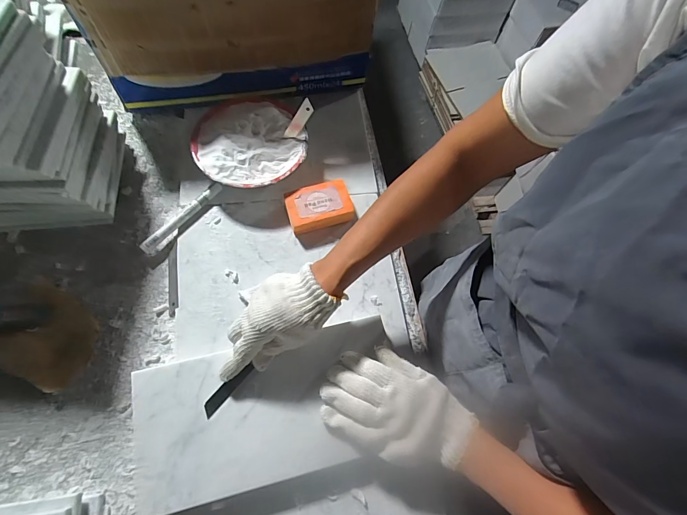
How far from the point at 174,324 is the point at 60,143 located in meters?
0.251

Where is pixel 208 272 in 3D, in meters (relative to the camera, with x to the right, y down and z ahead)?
(-0.188, 0.022, 0.481)

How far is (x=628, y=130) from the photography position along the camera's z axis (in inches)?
7.30

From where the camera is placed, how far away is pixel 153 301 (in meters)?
0.470

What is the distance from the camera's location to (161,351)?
44.4 cm

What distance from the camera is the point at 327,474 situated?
14.84 inches

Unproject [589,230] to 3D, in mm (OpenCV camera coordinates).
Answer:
(131, -14, 192)

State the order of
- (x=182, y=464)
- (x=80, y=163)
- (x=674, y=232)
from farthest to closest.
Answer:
(x=80, y=163) > (x=182, y=464) > (x=674, y=232)

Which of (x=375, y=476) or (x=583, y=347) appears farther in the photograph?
(x=375, y=476)

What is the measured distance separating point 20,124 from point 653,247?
529mm

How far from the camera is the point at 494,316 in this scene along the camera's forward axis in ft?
1.188

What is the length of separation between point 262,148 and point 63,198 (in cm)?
26.2

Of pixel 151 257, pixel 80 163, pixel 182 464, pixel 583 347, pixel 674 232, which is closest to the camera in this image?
pixel 674 232

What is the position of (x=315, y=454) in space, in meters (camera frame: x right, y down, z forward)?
(-0.032, 0.220, 0.380)

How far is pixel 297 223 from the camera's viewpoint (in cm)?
49.5

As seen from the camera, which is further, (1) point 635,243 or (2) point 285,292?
(2) point 285,292

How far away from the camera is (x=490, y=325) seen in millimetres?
359

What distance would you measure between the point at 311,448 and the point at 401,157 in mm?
1516

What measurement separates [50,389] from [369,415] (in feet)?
1.254

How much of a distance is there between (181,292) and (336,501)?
32.2cm

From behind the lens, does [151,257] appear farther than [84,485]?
Yes

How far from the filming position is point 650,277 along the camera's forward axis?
16.0 centimetres

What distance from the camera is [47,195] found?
415 mm
